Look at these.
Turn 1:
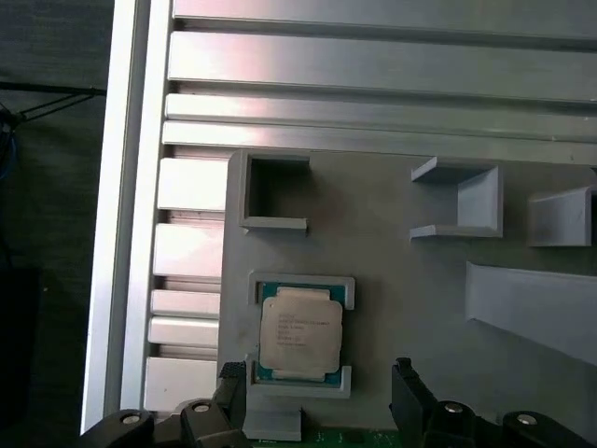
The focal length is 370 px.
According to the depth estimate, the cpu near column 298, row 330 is 7.8 inches from the camera.
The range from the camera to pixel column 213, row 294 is 8.7 inches.
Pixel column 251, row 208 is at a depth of 7.3 inches.
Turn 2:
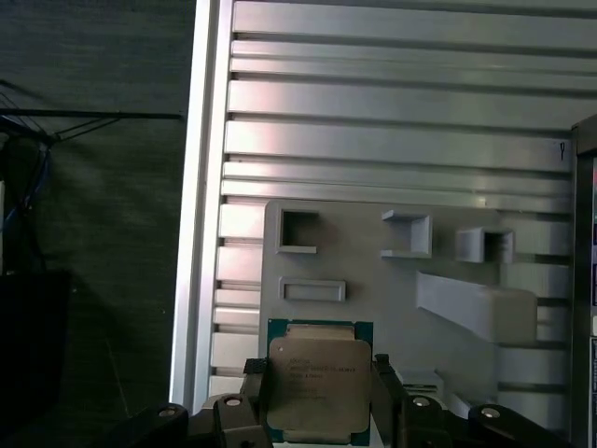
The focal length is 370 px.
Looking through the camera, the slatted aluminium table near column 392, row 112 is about 13.9 inches away.
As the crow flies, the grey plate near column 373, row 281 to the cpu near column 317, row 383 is 7.7 inches.
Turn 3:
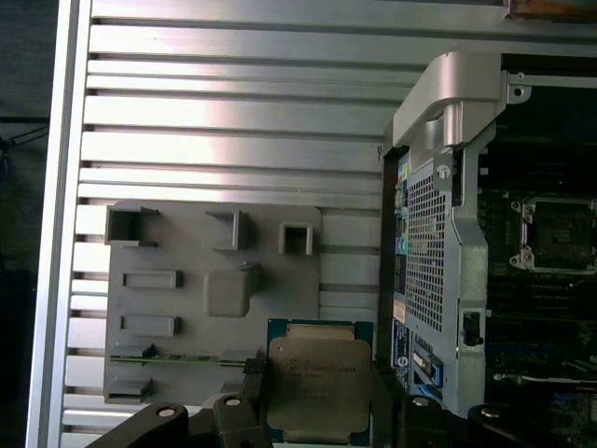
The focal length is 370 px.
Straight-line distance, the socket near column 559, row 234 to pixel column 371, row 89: 9.5 inches.
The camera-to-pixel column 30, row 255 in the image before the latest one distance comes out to 46.8 inches.
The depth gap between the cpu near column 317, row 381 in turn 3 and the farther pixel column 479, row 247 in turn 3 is 2.6 inches.
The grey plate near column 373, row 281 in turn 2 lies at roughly 13.3 inches from the camera.
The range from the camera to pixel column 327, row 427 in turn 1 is 8.2 inches.
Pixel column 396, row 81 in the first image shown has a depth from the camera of 8.9 inches.
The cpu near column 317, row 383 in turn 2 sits 6.0 inches from the camera.
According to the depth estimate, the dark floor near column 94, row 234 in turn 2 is 47.7 inches from the camera.
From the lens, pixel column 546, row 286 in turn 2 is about 13.5 inches away.
